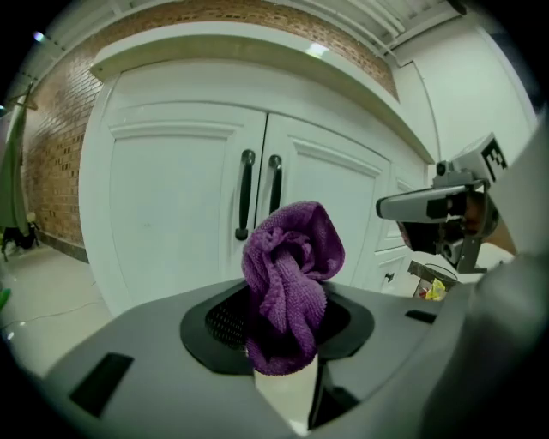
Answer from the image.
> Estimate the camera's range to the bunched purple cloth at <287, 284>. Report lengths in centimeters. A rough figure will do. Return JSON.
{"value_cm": 7}
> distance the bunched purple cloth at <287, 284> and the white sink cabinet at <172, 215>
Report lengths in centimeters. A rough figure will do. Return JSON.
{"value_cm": 18}
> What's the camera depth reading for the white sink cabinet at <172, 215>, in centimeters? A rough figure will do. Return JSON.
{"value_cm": 15}
